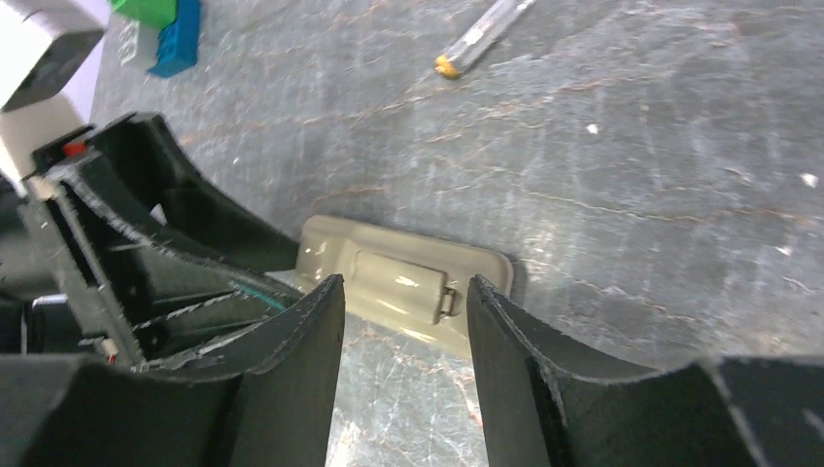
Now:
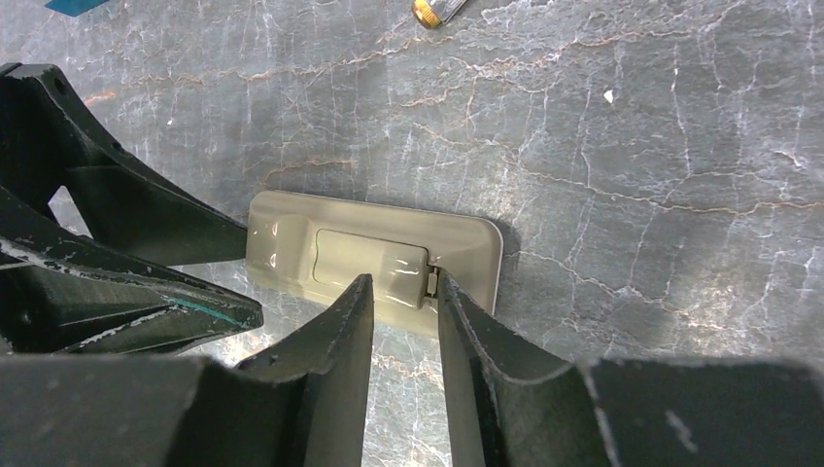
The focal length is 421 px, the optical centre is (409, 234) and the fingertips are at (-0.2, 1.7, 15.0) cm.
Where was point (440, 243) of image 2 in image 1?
[455, 266]
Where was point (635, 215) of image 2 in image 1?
[616, 225]
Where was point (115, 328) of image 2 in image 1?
[193, 305]
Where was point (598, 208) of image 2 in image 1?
[586, 220]
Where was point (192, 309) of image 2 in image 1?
[252, 295]
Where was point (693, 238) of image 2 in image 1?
[664, 243]
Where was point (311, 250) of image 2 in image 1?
[351, 268]
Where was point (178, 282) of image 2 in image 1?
[242, 270]
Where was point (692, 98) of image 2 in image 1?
[658, 128]
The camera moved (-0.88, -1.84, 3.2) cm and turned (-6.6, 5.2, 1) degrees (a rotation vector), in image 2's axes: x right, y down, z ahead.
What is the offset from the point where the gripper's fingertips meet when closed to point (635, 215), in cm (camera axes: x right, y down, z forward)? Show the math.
Same point in image 1: (616, 225)
Lens distortion: small
With the camera's turn undone = (616, 225) rotated by (6.6, -5.2, -1) degrees = (572, 174)
Shift in x = 572 − 635 = -63 px
Pixels from centre = 572 − 409 = 163 px
Depth = (focal length × move right − pixels from centre × move ahead) ÷ shift = (421 × (-0.88) − 163 × 3.2) ÷ (-63) = (-370.48 − 521.6) ÷ (-63) = -892.08 ÷ (-63) = 14.2 cm
Right of the camera = (x − centre x) × depth ÷ focal length = (635 − 409) × 14.2 ÷ 421 = 7.6 cm
Down from the camera = (y − centre y) × depth ÷ focal length = (215 − 234) × 14.2 ÷ 421 = -0.6 cm
From the fingertips = (right, down, depth) − fingertips = (7.6, -0.6, 14.2) − (-0.2, 1.7, 15.0) = (7.8, -2.3, -0.8) cm
Between the fingers? no
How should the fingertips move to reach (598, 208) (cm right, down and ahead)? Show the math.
Same point in image 1: (586, 220)
Lens distortion: small
With the camera's turn undone = (586, 220) rotated by (6.6, -5.2, -1) degrees = (543, 170)
Shift in x = 543 − 598 = -55 px
Pixels from centre = 543 − 409 = 134 px
Depth = (focal length × move right − pixels from centre × move ahead) ÷ shift = (421 × (-0.88) − 134 × 3.2) ÷ (-55) = (-370.48 − 428.8) ÷ (-55) = -799.28 ÷ (-55) = 14.5 cm
Right of the camera = (x − centre x) × depth ÷ focal length = (598 − 409) × 14.5 ÷ 421 = 6.5 cm
Down from the camera = (y − centre y) × depth ÷ focal length = (208 − 234) × 14.5 ÷ 421 = -0.9 cm
From the fingertips = (right, down, depth) − fingertips = (6.5, -0.9, 14.5) − (-0.2, 1.7, 15.0) = (6.7, -2.6, -0.5) cm
Between the fingers? no
